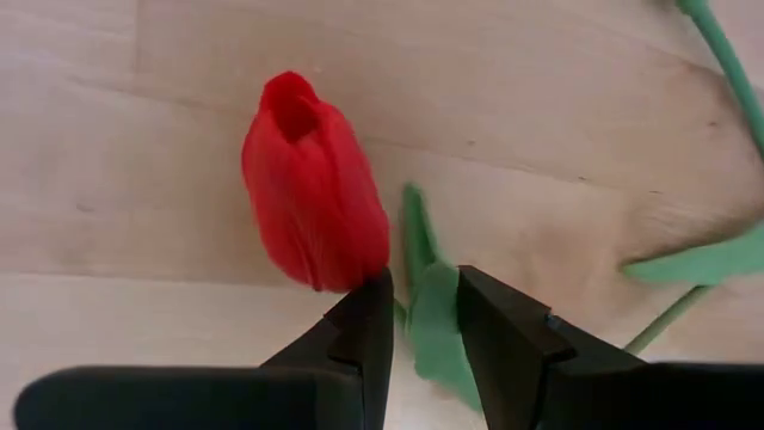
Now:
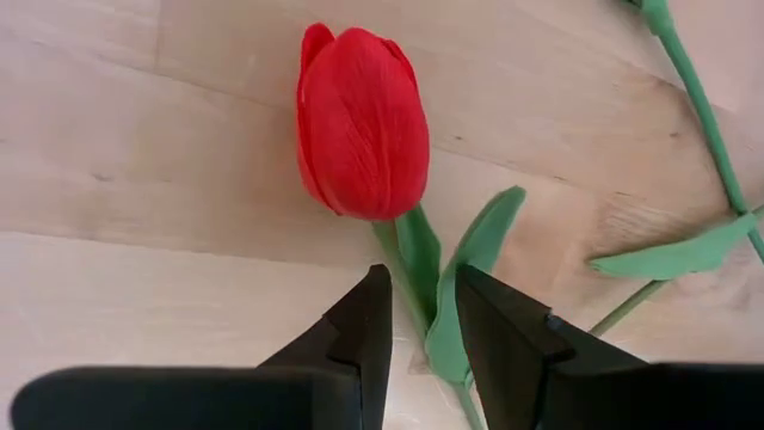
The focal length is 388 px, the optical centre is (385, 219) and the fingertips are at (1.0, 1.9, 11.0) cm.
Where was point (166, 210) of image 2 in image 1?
[154, 239]
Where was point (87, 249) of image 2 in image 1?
[78, 284]
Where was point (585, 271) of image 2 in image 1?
[619, 279]
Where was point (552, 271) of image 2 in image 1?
[581, 281]
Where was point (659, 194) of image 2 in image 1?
[698, 189]
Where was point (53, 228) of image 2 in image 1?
[42, 265]
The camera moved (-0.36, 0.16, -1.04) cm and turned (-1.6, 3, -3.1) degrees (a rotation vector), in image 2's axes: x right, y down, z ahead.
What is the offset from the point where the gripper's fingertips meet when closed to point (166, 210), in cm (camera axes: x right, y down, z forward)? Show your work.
In image 1: (154, 239)
Lens distortion: small
With the camera's turn undone = (154, 239) rotated by (1.6, -3, 3.1) degrees = (125, 215)
Parallax in x = 125 - 166 = -41 px
Pixels from centre = 125 - 385 = -260 px
Depth = (focal length · move right - pixels from centre · move ahead) / parallax = (388 · (-0.36) - (-260) · (-1.04)) / (-41) = (-139.68 - 270.4) / (-41) = -410.08 / (-41) = 10.0 cm
Right of the camera = (x - centre x) · depth / focal length = (166 - 385) · 10.0 / 388 = -5.6 cm
Down from the camera = (y - centre y) · depth / focal length = (210 - 219) · 10.0 / 388 = -0.2 cm
Offset = (right, down, depth) - fingertips = (-5.6, -0.2, 10.0) - (1.0, 1.9, 11.0) = (-6.6, -2.1, -1.0) cm
Between the fingers? no
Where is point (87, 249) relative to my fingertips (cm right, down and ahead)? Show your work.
In image 1: (78, 284)
Lens distortion: small
With the camera's turn undone = (78, 284) rotated by (1.6, -3, 3.1) degrees = (42, 258)
Parallax in x = 42 - 87 = -45 px
Pixels from centre = 42 - 385 = -343 px
Depth = (focal length · move right - pixels from centre · move ahead) / parallax = (388 · (-0.36) - (-343) · (-1.04)) / (-45) = (-139.68 - 356.72) / (-45) = -496.4 / (-45) = 11.0 cm
Right of the camera ≈ -8.6 cm
Down from the camera ≈ 0.9 cm
Offset = (right, down, depth) - fingertips = (-8.6, 0.9, 11.0) - (1.0, 1.9, 11.0) = (-9.6, -1.0, 0.0) cm
Between the fingers? no
